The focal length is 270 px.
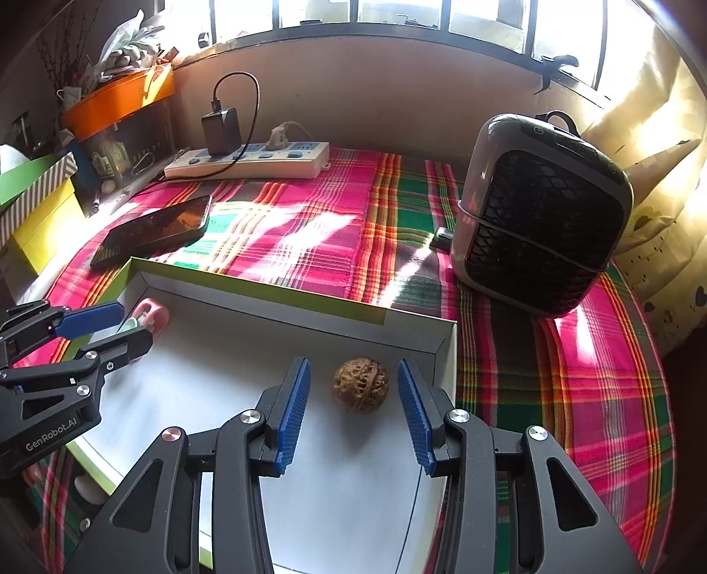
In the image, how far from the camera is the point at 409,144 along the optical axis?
1.262 ft

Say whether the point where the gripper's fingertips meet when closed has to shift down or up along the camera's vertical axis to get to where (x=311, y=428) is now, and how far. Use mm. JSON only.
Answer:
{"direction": "down", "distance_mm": 33}

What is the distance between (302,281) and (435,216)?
155mm

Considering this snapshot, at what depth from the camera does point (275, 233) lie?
22.9cm

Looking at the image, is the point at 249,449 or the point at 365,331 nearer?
the point at 249,449

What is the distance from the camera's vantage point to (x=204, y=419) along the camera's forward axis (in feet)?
0.417

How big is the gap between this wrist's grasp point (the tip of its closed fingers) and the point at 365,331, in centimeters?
3.1

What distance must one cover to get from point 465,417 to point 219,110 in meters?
0.423

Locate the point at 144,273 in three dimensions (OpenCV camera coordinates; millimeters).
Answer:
(-170, -19, 176)

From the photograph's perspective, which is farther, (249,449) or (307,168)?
(307,168)

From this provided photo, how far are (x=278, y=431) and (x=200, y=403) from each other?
0.092 m

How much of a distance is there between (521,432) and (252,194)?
33.3 centimetres

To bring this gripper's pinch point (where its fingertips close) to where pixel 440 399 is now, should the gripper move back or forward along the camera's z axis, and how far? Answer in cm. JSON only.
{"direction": "back", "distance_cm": 4.2}

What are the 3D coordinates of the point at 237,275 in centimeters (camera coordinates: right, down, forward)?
(-8.9, -1.6, 19.9)

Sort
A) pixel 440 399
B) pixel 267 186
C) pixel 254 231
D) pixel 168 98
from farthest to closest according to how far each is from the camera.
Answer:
pixel 168 98
pixel 267 186
pixel 254 231
pixel 440 399

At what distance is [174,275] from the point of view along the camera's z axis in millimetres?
166

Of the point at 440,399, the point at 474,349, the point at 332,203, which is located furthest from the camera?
the point at 332,203

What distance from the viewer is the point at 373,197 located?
27.9 centimetres

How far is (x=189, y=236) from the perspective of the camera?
0.737ft

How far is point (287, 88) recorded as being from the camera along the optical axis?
0.354 metres

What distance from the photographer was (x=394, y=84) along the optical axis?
0.320 metres

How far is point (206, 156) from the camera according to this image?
0.324m

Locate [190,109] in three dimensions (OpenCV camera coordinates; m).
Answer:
(-0.338, -0.392, 0.395)

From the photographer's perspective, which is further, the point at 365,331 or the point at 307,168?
the point at 307,168

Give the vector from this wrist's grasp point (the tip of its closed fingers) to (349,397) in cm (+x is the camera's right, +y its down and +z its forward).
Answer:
(-0.2, 1.2, -0.6)

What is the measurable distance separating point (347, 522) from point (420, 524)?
1.38 inches

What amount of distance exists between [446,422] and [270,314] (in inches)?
4.93
